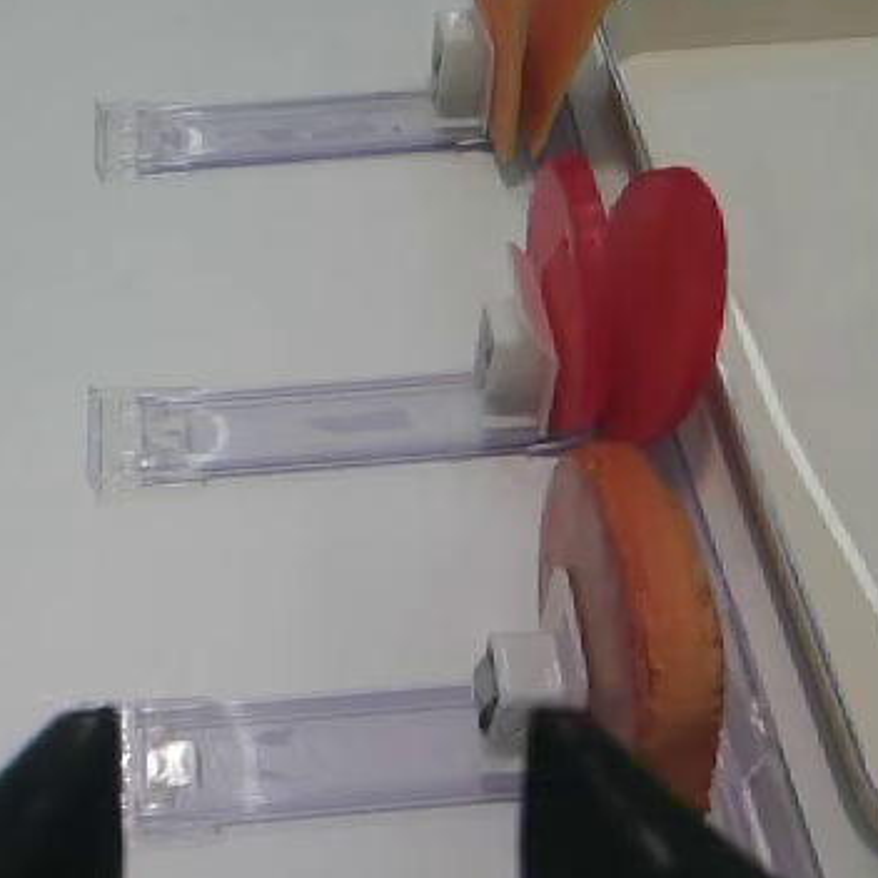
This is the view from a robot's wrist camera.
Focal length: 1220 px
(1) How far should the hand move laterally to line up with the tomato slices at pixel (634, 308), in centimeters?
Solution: 9.2 centimeters right or so.
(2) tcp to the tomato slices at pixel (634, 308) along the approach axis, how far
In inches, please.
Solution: About 9.3 inches, forward only.
